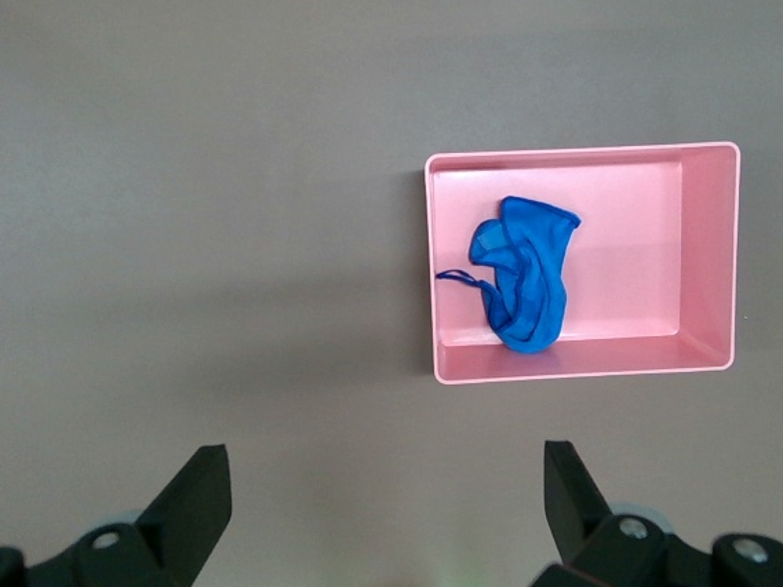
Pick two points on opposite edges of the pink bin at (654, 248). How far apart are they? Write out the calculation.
Real span ≈ 33.7 cm
Edges: (430, 269), (735, 257)
Span in pixels = sqrt((735 - 430)^2 + (269 - 257)^2) = 305 px
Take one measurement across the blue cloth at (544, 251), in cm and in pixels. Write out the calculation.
Real span ≈ 15.9 cm
Edges: (486, 316), (576, 217)
Span in pixels = sqrt((576 - 486)^2 + (316 - 217)^2) = 134 px
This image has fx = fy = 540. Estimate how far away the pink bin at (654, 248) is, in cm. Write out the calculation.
Depth = focal length * real span / span in pixels = 540 * 33.7 / 305 = 59.7 cm
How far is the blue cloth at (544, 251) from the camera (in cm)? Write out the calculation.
Depth = focal length * real span / span in pixels = 540 * 15.9 / 134 = 64.1 cm
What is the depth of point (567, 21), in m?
0.613
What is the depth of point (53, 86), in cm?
61.8
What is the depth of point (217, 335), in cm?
65.9
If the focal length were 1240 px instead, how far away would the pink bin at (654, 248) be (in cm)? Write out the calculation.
Depth = focal length * real span / span in pixels = 1240 * 33.7 / 305 = 137.0 cm
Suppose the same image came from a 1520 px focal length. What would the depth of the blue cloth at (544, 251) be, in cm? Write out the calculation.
Depth = focal length * real span / span in pixels = 1520 * 15.9 / 134 = 180.4 cm
